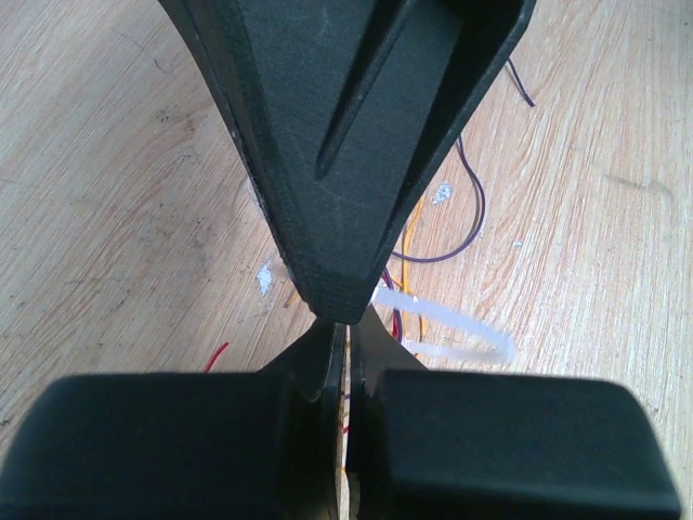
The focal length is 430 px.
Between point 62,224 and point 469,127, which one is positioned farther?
point 469,127

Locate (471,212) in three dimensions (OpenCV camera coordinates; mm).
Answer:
(73, -29, 250)

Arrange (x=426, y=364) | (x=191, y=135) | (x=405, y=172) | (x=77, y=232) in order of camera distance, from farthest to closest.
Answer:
(x=191, y=135) → (x=77, y=232) → (x=426, y=364) → (x=405, y=172)

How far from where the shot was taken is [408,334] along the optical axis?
22.4 cm

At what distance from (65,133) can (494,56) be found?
0.277 m

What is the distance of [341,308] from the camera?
0.103m

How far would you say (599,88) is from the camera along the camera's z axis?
0.286 m

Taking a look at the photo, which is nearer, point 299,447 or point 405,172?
point 299,447

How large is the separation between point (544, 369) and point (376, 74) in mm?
191

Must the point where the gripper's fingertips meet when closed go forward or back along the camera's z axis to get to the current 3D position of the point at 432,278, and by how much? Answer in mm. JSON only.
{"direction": "forward", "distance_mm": 86}

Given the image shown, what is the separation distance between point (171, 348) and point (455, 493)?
216 millimetres

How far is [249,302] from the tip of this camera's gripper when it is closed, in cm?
9.1

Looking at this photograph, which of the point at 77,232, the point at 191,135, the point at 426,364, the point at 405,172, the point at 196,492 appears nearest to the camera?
the point at 196,492

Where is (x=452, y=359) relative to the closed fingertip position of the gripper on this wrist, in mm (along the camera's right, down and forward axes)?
(61, 33, 70)

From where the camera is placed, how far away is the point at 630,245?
24.5 centimetres

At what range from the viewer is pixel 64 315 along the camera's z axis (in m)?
0.224

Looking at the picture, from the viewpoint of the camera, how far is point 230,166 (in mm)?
259

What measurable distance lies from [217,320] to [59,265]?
9.6 cm

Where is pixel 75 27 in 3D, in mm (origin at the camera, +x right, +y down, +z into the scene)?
(-191, -164, 295)

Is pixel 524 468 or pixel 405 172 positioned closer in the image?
pixel 524 468

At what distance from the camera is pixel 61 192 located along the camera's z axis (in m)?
0.249

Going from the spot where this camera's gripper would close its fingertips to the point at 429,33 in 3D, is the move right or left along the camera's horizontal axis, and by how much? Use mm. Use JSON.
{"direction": "right", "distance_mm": 24}

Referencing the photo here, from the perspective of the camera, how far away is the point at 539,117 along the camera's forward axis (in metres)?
0.276

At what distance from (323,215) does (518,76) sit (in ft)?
0.838

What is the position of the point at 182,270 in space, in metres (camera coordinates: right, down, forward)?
(-0.091, 0.005, 0.234)

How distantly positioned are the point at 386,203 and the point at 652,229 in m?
0.230

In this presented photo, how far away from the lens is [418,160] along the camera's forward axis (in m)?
0.095
